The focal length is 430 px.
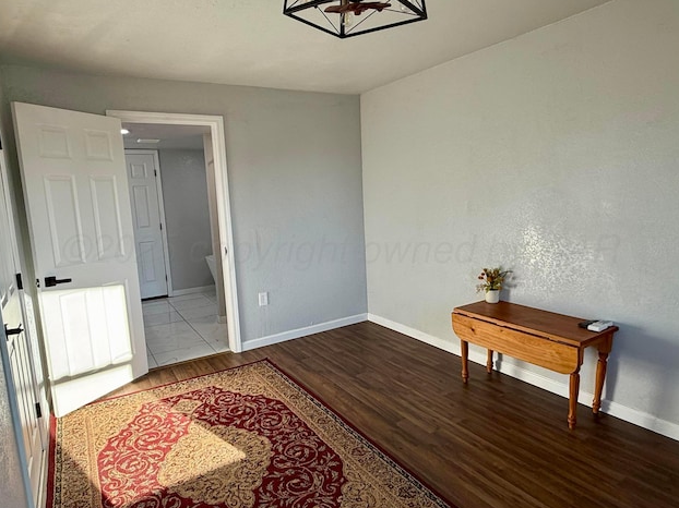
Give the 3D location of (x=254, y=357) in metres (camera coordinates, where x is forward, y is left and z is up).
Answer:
(3.90, 0.76, -0.93)

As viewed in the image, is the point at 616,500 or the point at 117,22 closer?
the point at 616,500

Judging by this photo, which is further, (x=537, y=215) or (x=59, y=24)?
(x=537, y=215)

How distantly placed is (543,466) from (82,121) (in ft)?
11.8

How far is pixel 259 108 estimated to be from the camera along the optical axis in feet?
12.9

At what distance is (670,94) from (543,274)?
49.6 inches

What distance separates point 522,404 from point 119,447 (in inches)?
99.0

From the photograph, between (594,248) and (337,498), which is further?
(594,248)

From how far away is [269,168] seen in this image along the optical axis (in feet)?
13.2

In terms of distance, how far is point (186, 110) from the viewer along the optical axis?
359 centimetres

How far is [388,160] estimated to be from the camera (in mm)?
4190

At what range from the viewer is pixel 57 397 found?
2992 millimetres

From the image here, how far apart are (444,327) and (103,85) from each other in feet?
11.1

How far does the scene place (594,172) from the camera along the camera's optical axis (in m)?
2.61

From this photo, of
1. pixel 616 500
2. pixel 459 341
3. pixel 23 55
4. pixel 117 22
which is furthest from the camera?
pixel 459 341

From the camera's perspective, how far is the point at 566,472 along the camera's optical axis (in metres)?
2.17

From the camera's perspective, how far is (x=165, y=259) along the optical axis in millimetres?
6378

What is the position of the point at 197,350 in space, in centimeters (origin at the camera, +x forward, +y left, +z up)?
(414, 136, -92)

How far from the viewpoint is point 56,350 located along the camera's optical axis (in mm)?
2977

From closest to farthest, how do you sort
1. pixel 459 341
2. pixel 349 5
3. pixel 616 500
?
1. pixel 349 5
2. pixel 616 500
3. pixel 459 341

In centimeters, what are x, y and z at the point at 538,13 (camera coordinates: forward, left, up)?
(251, -116, 140)

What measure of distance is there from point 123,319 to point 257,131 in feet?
6.42

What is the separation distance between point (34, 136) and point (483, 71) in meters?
3.11
